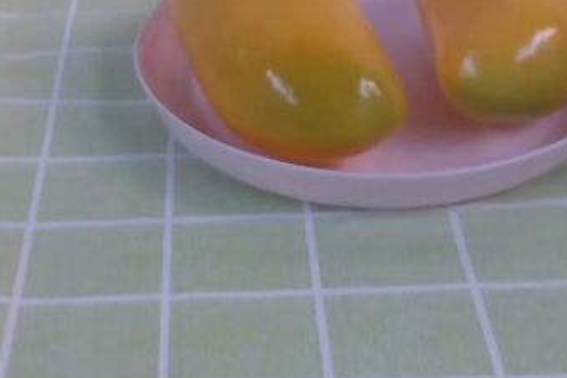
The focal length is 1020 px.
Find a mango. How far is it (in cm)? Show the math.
Location: (284, 53)
Opposite edges: (199, 86), (359, 6)
Apparent size = sqrt((359 - 199)^2 + (86 - 6)^2) = 179 px
Actual size ≈ 6.2 cm
Distance = focal length * actual size / apparent size = 1020 * 6.2 / 179 = 35.3 cm
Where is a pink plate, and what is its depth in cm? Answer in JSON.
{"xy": [446, 159], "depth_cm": 36.7}
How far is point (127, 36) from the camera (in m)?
0.458
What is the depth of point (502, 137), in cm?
37.4
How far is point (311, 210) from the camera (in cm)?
35.2
